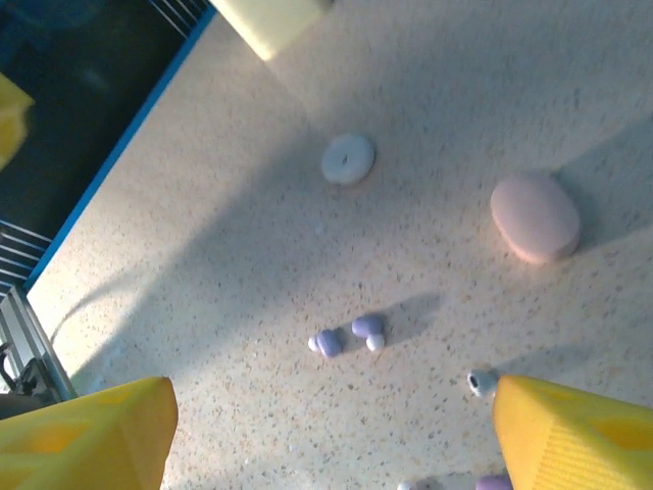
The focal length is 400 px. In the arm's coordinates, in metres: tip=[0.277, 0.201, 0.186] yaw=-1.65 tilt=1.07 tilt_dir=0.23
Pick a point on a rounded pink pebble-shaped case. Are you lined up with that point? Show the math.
Rounded pink pebble-shaped case: at (536, 216)
Spot straight below the gripper: (485, 444)
Gap right in the picture ≈ 0.058 m
Gap up in the picture ≈ 0.116 m
Picture right, in the arm's axes = (cos(yaw), sin(yaw)) = (cos(-1.65), sin(-1.65)) = (-0.079, -0.997)
Picture up, in the arm's axes = (-sin(yaw), cos(yaw)) = (0.997, -0.079)
Move = gap right × picture right + gap up × picture up = 0.058 × (-0.079, -0.997) + 0.116 × (0.997, -0.079) = (0.111, -0.067) m
Target = tip + move = (0.277, 0.201) + (0.111, -0.067) = (0.388, 0.134) m
Distance to move = √(0.111² + (-0.067)²) = 0.130 m
Lined up (within 0.02 m)? 0.130 ≥ 0.02, so no
